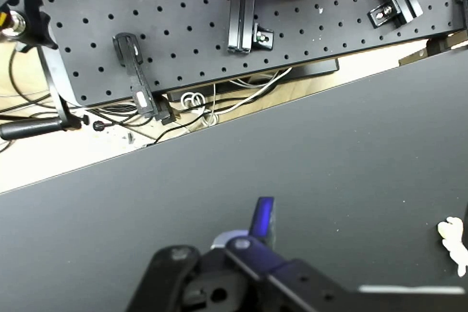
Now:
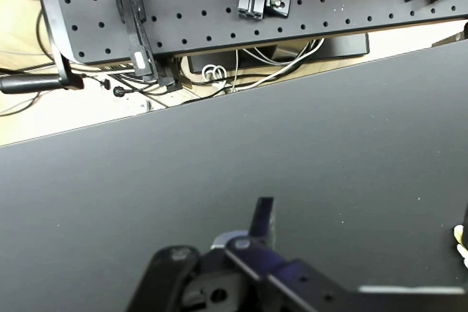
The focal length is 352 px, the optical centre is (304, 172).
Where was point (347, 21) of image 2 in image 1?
[325, 49]
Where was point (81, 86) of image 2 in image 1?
[79, 127]
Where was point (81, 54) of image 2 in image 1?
[83, 97]
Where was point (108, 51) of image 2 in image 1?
[109, 92]
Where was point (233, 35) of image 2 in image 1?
[224, 69]
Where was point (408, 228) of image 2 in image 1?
[397, 229]
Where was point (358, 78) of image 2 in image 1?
[339, 98]
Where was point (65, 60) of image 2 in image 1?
[64, 103]
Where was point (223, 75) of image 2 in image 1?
[202, 101]
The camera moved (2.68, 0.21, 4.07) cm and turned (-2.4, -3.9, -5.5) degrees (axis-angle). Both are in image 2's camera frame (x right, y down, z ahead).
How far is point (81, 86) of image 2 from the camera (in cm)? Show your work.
Match in image 1: (79, 127)
Lens distortion: small
With the camera's turn undone = (79, 127) rotated by (2.4, 3.9, 5.5) degrees = (116, 94)
Parallax in x = 116 - 81 = 35 px
Pixels from centre = 116 - 304 = -188 px
Depth = (focal length × move right - pixels from centre × move ahead) / parallax = (352 × 2.68 - (-188) × 4.07) / 35 = (943.36 - (-765.16)) / 35 = 1708.52 / 35 = 48.8 cm
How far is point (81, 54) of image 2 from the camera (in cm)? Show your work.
Match in image 1: (83, 97)
Lens distortion: small
With the camera's turn undone = (83, 97) rotated by (2.4, 3.9, 5.5) degrees = (121, 65)
Parallax in x = 121 - 81 = 40 px
Pixels from centre = 121 - 304 = -183 px
Depth = (focal length × move right - pixels from centre × move ahead) / parallax = (352 × 2.68 - (-183) × 4.07) / 40 = (943.36 - (-744.81)) / 40 = 1688.17 / 40 = 42.2 cm
